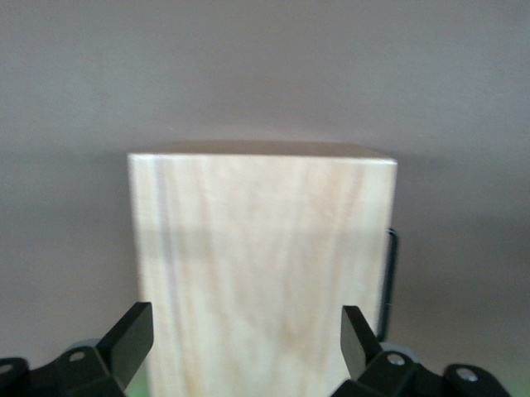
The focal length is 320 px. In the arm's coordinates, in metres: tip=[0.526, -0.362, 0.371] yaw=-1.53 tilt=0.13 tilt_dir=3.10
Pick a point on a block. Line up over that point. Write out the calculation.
Block: at (260, 236)
Spot straight below the gripper: (259, 228)
Offset right in the image ≈ 0.001 m
Offset up in the image ≈ -0.009 m
Image right, in the arm's axes = (cos(yaw), sin(yaw)) = (cos(-1.53), sin(-1.53)) = (0.041, -0.999)
Image up, in the arm's axes = (-sin(yaw), cos(yaw)) = (0.999, 0.041)
Move = offset right × image right + offset up × image up = 0.001 × (0.041, -0.999) + (-0.009) × (0.999, 0.041) = (-0.009, -0.001) m
Target = tip + move = (0.526, -0.362) + (-0.009, -0.001) = (0.517, -0.363) m
Length of the move = √((-0.009)² + (-0.001)²) = 0.009 m
Already lined up (within 0.02 m)? 0.009 < 0.02, so yes
